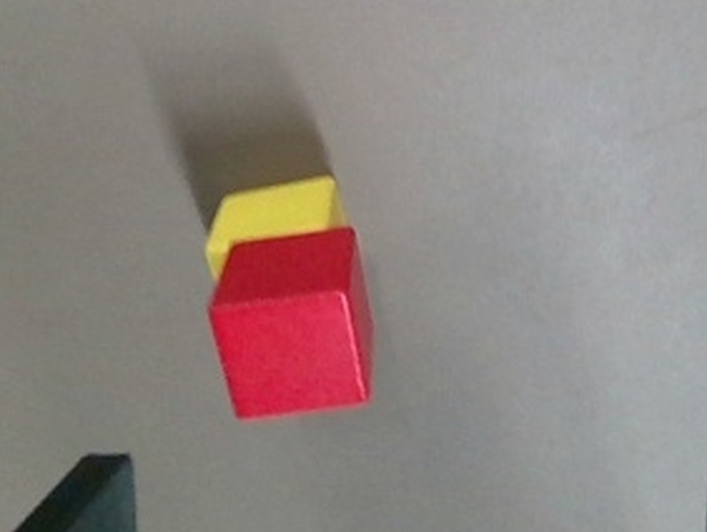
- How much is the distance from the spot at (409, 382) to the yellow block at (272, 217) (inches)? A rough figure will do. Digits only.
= 5
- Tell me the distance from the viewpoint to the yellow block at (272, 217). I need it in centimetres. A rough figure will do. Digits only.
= 41
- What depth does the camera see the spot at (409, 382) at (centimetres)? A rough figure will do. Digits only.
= 48
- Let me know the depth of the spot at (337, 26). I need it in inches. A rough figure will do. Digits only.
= 16
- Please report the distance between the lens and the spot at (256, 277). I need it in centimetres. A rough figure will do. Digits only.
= 36
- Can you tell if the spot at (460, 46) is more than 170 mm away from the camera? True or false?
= true
